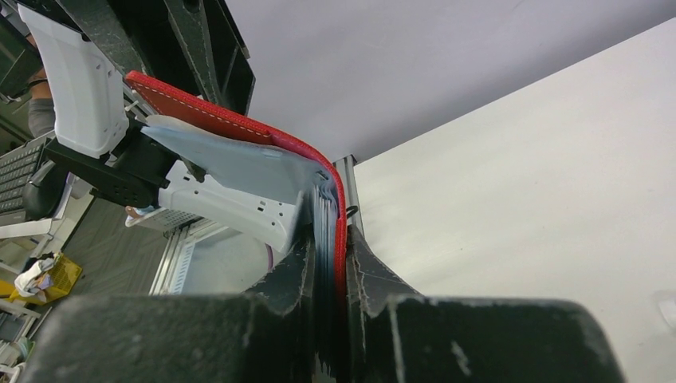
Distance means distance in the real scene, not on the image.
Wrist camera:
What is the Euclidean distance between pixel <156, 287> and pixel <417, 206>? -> Approximately 68.1 cm.
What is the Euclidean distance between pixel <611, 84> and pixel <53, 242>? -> Approximately 475.8 cm.
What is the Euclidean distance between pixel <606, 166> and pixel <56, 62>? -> Approximately 66.5 cm.
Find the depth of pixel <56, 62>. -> Its depth is about 30.5 cm.
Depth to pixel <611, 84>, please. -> Somewhere near 57.0 cm.
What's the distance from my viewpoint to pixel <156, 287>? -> Its depth is about 86.2 cm.
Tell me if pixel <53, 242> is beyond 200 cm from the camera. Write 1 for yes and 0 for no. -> 1
